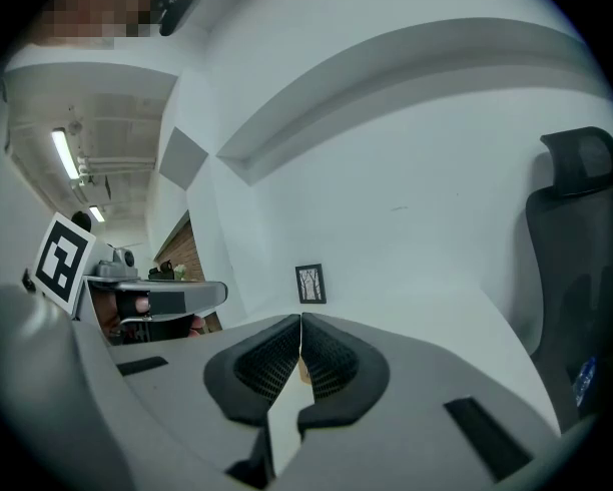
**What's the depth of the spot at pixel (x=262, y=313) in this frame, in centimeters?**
57.6 centimeters

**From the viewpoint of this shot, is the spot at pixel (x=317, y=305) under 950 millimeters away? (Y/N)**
Y

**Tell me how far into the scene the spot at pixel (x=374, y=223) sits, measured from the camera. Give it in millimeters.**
440 millimeters

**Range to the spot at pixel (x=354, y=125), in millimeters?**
395 millimeters

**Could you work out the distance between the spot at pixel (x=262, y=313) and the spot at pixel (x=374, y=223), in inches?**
20.9 inches

